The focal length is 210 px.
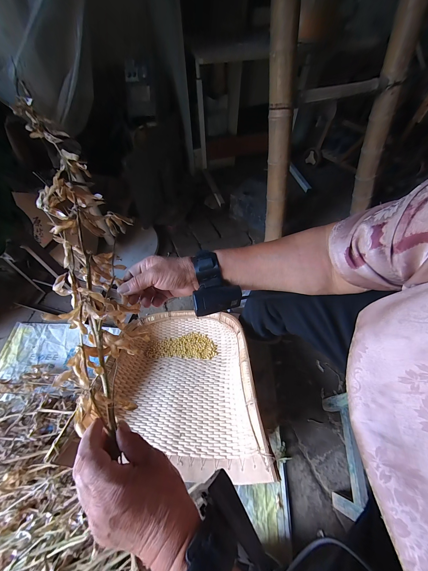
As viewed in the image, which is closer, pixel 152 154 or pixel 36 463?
pixel 36 463

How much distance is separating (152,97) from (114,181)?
47.9 cm

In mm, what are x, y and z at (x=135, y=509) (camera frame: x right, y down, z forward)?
(-65, 185, 171)

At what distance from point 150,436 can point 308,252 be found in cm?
57.1

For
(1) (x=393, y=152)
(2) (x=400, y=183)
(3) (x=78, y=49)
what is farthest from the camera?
(2) (x=400, y=183)

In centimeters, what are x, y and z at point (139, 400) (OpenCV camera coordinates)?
(-21.8, 33.2, 60.4)

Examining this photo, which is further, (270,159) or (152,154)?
(152,154)

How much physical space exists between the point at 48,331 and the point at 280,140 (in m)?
1.068

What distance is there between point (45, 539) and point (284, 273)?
2.578 feet

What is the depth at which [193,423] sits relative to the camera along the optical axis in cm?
54.0

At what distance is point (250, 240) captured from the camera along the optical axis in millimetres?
1028

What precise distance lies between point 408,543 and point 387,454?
52 millimetres

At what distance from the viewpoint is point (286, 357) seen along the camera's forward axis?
713mm

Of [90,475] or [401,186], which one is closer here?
[90,475]

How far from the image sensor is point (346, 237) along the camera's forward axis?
0.259 m

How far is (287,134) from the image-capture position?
66.8 centimetres

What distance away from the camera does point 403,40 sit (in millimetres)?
622

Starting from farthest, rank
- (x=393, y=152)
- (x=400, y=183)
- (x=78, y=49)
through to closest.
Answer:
(x=400, y=183)
(x=393, y=152)
(x=78, y=49)

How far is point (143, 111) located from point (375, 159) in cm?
112.1

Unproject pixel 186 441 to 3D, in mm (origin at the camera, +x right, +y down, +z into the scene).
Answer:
(-69, 381, 512)

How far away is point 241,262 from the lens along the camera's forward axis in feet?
0.989

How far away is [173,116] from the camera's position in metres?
1.083

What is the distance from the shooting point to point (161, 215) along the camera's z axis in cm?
107.7
